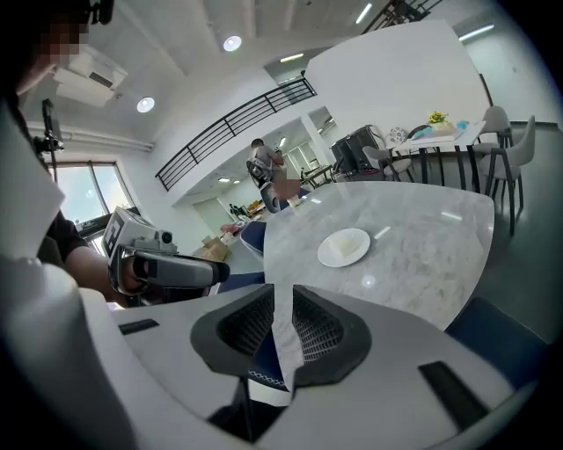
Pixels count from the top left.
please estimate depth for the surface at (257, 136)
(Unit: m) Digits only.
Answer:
3.527
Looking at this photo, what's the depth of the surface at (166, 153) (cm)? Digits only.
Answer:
329.2
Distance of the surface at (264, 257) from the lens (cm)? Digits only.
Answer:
59.1
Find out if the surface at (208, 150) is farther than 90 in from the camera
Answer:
Yep
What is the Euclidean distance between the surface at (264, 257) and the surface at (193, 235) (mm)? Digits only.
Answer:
4598
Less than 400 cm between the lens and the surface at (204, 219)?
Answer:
Nope
